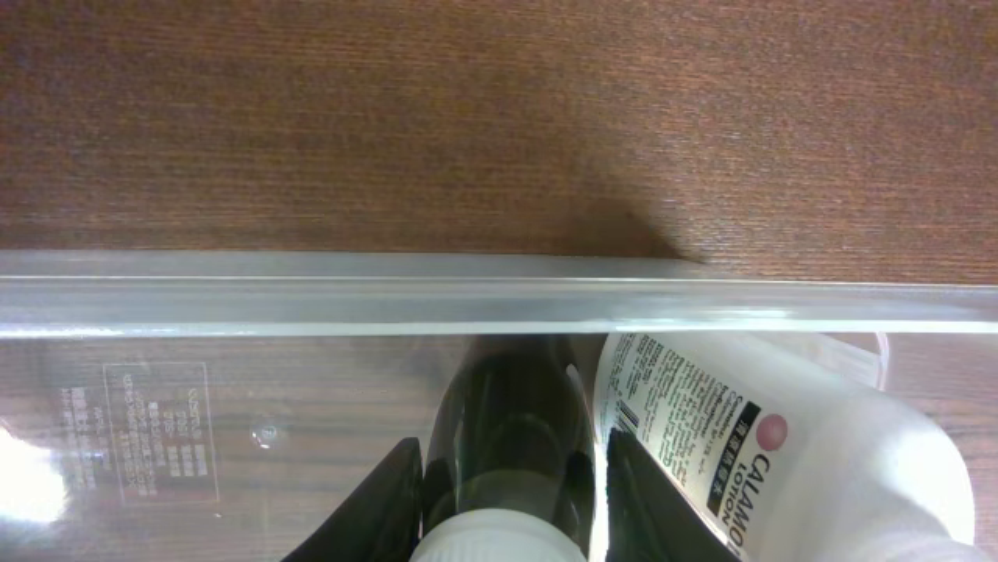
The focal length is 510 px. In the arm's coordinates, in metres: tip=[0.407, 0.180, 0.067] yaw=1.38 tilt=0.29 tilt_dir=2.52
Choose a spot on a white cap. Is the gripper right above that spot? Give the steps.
White cap: at (487, 536)
Where the gripper would land: (493, 465)
Gap right in the image ≈ -0.004 m
Gap up in the image ≈ 0.004 m
Image right, in the arm's axes = (cos(yaw), sin(yaw)) = (cos(1.38), sin(1.38)) = (0.190, 0.982)
Image up, in the arm's axes = (-sin(yaw), cos(yaw)) = (-0.982, 0.190)
Move = gap right · image right + gap up · image up = -0.004 · (0.190, 0.982) + 0.004 · (-0.982, 0.190) = (-0.005, -0.003) m
Target = tip + move = (0.407, 0.180) + (-0.005, -0.003) = (0.402, 0.177) m
Distance to move = √((-0.005)² + (-0.003)²) = 0.006 m
Lined up (within 0.02 m)? 0.006 < 0.02, so yes
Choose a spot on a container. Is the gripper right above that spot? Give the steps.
Container: at (297, 350)
Where the gripper would land: (493, 465)
Gap right in the image ≈ -0.055 m
Gap up in the image ≈ 0.000 m
Image right, in the arm's axes = (cos(yaw), sin(yaw)) = (cos(1.38), sin(1.38)) = (0.190, 0.982)
Image up, in the arm's axes = (-sin(yaw), cos(yaw)) = (-0.982, 0.190)
Move = gap right · image right + gap up · image up = -0.055 · (0.190, 0.982) + 0.000 · (-0.982, 0.190) = (-0.010, -0.054) m
Target = tip + move = (0.407, 0.180) + (-0.010, -0.054) = (0.397, 0.126) m
Distance to move = √((-0.010)² + (-0.054)²) = 0.055 m
Lined up (within 0.02 m)? 0.055 ≥ 0.02, so no
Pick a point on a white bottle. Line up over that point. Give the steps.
White bottle: at (816, 470)
Where the gripper would land: (493, 465)
Gap right in the image ≈ 0.050 m
Gap up in the image ≈ 0.007 m
Image right, in the arm's axes = (cos(yaw), sin(yaw)) = (cos(1.38), sin(1.38)) = (0.190, 0.982)
Image up, in the arm's axes = (-sin(yaw), cos(yaw)) = (-0.982, 0.190)
Move = gap right · image right + gap up · image up = 0.050 · (0.190, 0.982) + 0.007 · (-0.982, 0.190) = (0.003, 0.050) m
Target = tip + move = (0.407, 0.180) + (0.003, 0.050) = (0.410, 0.230) m
Distance to move = √(0.003² + 0.050²) = 0.050 m
Lined up before the move (within 0.02 m)? 0.050 ≥ 0.02, so no
